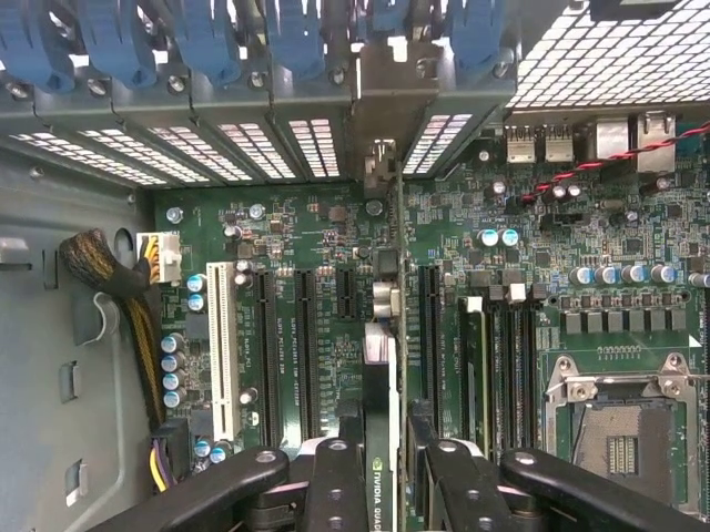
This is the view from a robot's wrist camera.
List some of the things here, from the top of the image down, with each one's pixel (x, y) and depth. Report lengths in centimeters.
blue plastic clip: [474, 30], 9.5 cm
blue plastic clip: [115, 37], 9.5 cm
blue plastic clip: [205, 39], 9.5 cm
blue plastic clip: [295, 42], 9.7 cm
blue plastic clip: [32, 49], 9.7 cm
cylindrical capacitor: [486, 237], 20.9 cm
cylindrical capacitor: [637, 273], 20.8 cm
cylindrical capacitor: [663, 274], 20.7 cm
cylindrical capacitor: [607, 275], 20.8 cm
cylindrical capacitor: [581, 276], 20.8 cm
black expansion slot: [304, 279], 21.4 cm
cylindrical capacitor: [195, 283], 21.1 cm
white pci slot: [221, 290], 20.5 cm
cylindrical capacitor: [195, 303], 21.1 cm
black expansion slot: [265, 314], 21.6 cm
cylindrical capacitor: [173, 343], 21.2 cm
cylindrical capacitor: [172, 362], 21.2 cm
cylindrical capacitor: [174, 380], 21.2 cm
cylindrical capacitor: [250, 395], 21.2 cm
cylindrical capacitor: [172, 399], 21.2 cm

